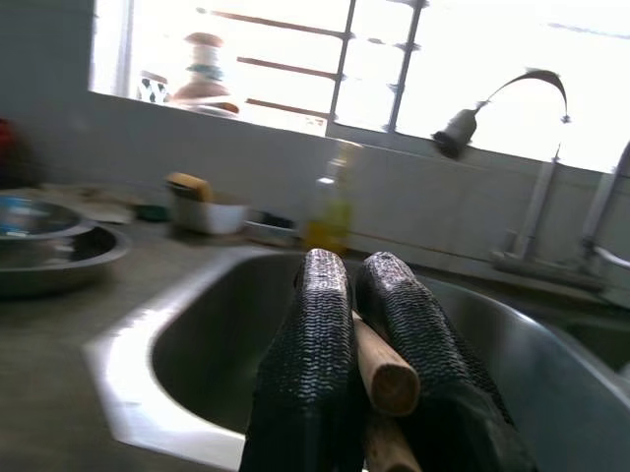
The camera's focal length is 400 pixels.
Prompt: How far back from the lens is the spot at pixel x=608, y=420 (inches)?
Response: I'd estimate 15.2 inches.

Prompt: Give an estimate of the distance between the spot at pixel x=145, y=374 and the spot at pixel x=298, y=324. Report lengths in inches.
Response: It's about 9.5 inches.

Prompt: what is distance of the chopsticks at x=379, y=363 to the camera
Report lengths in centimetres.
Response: Looks like 5.8 centimetres.

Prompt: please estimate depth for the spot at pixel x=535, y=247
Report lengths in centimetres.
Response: The spot at pixel x=535, y=247 sits about 57.7 centimetres away.

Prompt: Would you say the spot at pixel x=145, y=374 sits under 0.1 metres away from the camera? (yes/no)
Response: no

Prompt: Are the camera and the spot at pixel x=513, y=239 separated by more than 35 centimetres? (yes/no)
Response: yes

